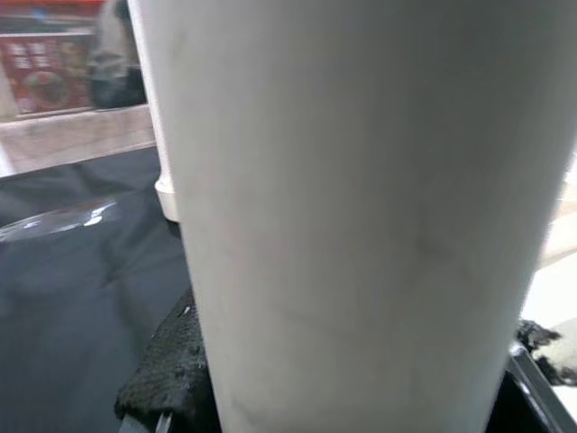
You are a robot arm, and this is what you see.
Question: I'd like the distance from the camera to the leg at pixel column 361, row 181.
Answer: 1.8 inches

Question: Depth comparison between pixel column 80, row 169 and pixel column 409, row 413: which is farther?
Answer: pixel column 80, row 169

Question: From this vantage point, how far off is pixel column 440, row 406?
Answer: 2.4 inches

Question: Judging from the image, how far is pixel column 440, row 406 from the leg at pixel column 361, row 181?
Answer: 1.7 inches

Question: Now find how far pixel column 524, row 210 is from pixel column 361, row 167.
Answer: 0.9 inches

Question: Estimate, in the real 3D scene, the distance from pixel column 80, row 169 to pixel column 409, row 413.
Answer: 23.5 inches

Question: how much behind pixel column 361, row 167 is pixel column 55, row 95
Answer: 35.2 inches

